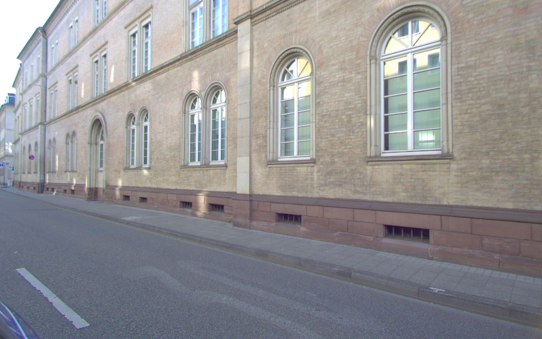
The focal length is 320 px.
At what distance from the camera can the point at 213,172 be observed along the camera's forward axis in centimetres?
1058

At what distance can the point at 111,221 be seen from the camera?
11.2 m

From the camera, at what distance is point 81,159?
804 inches

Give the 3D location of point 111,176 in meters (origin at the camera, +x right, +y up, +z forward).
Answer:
(-8.59, -0.37, 16.81)

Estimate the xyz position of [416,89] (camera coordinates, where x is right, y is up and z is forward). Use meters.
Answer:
(2.78, 1.48, 6.06)

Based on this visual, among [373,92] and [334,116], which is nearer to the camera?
[373,92]

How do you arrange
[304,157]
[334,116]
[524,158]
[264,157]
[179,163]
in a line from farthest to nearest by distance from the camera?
[179,163] > [264,157] > [304,157] > [334,116] > [524,158]

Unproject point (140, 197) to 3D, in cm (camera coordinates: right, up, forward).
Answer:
(-588, -123, 1414)

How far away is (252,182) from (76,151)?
58.1 feet

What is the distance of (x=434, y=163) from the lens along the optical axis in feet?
18.5

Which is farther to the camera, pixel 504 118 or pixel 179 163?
pixel 179 163

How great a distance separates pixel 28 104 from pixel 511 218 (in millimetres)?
39128

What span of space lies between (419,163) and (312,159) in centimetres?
236

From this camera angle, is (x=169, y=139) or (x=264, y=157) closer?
(x=264, y=157)

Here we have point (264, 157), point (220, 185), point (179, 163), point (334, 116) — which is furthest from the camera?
point (179, 163)

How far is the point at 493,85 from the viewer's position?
5.11m

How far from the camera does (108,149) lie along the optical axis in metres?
17.1

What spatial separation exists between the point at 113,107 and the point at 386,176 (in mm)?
15358

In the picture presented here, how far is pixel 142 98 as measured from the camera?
1440cm

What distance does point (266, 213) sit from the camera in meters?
8.34

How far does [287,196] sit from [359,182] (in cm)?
196

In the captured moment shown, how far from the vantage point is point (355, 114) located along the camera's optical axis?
22.0ft

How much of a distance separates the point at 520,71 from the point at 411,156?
1.97 m
